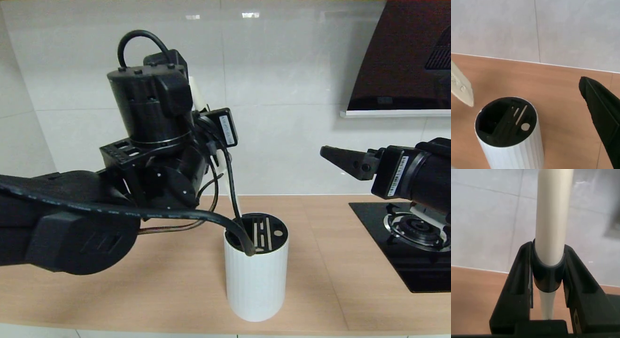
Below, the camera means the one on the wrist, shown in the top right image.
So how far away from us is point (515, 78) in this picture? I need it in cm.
81.3 centimeters.
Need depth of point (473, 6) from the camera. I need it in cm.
80.8 centimeters.
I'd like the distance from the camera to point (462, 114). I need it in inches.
26.2 inches.
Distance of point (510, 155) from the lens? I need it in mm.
346 millimeters.
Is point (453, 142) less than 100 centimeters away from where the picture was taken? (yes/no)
Yes.
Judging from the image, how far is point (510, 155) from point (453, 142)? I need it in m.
0.324 meters.
